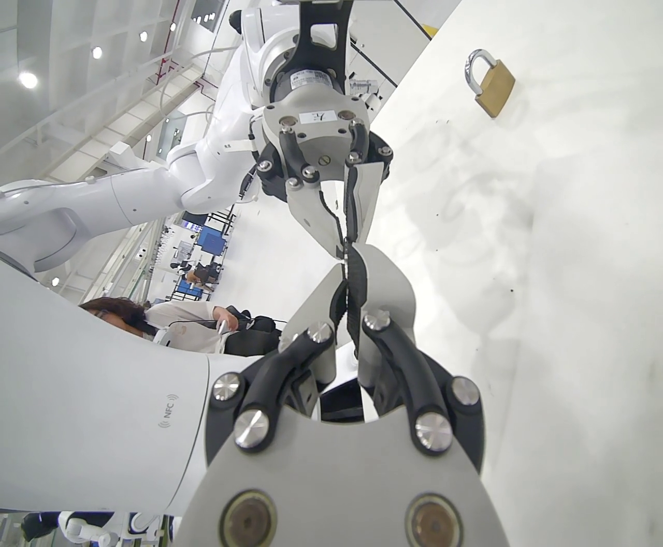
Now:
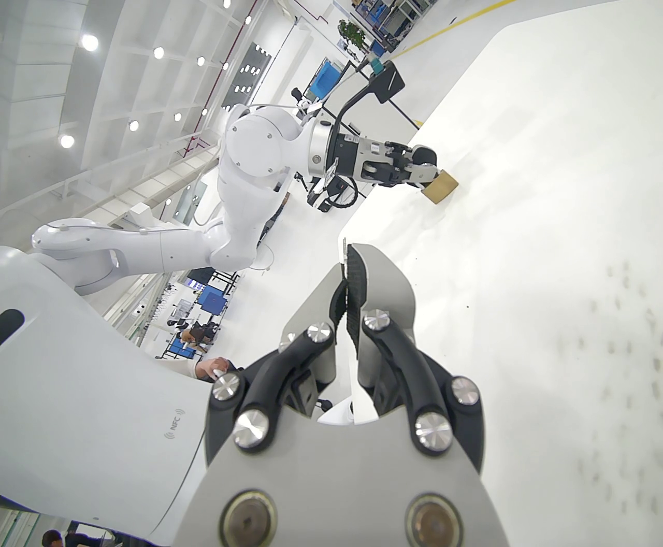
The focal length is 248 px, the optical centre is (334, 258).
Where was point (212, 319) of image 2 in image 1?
[214, 259]
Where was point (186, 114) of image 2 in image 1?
[152, 32]
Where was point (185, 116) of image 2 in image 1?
[151, 34]
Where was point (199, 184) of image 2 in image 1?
[178, 115]
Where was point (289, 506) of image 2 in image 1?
on the gripper
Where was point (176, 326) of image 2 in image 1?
[179, 268]
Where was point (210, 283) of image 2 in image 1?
[207, 223]
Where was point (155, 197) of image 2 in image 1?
[133, 134]
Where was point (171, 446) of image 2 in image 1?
[169, 432]
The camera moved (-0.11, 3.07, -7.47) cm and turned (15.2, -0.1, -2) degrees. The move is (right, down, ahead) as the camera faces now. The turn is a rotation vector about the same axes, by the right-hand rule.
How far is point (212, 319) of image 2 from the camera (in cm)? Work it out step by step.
Match in image 1: (214, 259)
Lens distortion: small
With the camera's turn undone = (214, 259) rotated by (-15.2, 0.1, 2) degrees = (209, 322)
Disparity in x = 209 - 212 = -3 px, too small to triangulate
Depth by eye ~ 477.4 cm
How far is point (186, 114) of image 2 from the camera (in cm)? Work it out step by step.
Match in image 1: (152, 32)
Lens distortion: too large to triangulate
Depth by eye ~ 501.8 cm
